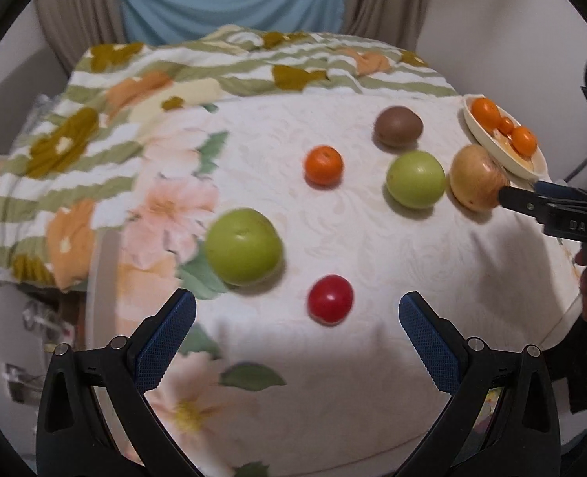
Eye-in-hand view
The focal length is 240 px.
The depth of the spot at (x=205, y=164) is 8.8 inches.
The depth of the spot at (x=317, y=233) is 7.7 inches.
The depth of the spot at (x=138, y=181) is 8.3 inches.
The depth of the spot at (x=416, y=171) is 6.9 inches.
The depth of the spot at (x=127, y=168) is 18.2 inches.
The depth of the spot at (x=364, y=126) is 10.3 inches.
The spot at (x=290, y=419) sits 5.1 inches from the camera.
Going straight from the spot at (x=317, y=233) to the spot at (x=416, y=171) covers 3.8 inches.
